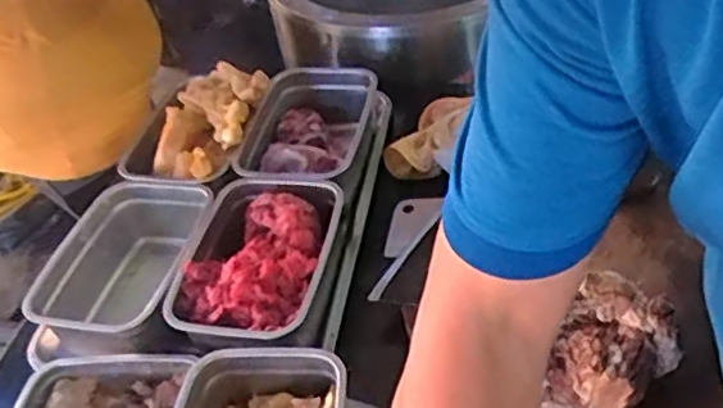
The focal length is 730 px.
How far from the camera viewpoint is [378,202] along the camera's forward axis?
87.9cm

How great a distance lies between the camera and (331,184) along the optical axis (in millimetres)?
806

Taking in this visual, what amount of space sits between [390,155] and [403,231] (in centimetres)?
14.2

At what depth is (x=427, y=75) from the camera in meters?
1.05

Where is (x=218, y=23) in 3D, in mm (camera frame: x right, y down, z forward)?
(-380, -479, 1932)

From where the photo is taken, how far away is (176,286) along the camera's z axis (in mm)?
723

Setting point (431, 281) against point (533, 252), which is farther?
point (431, 281)

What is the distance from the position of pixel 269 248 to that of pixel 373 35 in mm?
430

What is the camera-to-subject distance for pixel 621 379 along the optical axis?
0.57m

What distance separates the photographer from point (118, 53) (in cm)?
104.1

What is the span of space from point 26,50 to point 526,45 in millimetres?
828

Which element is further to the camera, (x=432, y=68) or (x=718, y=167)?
(x=432, y=68)

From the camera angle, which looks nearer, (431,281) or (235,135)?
(431,281)

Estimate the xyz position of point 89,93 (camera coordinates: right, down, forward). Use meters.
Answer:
(-0.386, -0.157, 1.030)

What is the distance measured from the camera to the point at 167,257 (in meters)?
0.89

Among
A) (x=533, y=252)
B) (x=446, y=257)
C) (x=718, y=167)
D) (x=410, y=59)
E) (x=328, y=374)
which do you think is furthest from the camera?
(x=410, y=59)

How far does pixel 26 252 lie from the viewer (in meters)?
1.79

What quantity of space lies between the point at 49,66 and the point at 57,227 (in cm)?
96.3

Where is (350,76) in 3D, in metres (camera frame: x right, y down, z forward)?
(-0.014, -0.168, 0.955)

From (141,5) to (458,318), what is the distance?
0.82 meters

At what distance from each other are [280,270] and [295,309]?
0.137 ft

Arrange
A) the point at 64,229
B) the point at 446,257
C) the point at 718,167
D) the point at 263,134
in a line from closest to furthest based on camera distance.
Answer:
the point at 718,167, the point at 446,257, the point at 263,134, the point at 64,229

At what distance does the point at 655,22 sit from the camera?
253mm
